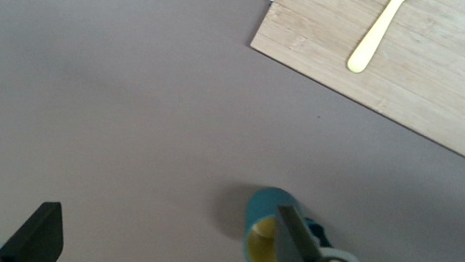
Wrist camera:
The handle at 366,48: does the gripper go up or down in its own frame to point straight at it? Up
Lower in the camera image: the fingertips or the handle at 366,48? The fingertips
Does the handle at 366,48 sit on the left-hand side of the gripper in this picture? No
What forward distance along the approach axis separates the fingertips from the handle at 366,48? Around 29.8 centimetres
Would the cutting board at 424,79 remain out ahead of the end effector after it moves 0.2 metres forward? Yes
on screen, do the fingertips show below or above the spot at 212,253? Above
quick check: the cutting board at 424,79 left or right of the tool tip Right
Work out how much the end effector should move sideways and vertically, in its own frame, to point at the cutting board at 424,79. Right: 30.4 centimetres, then up: 4.7 centimetres
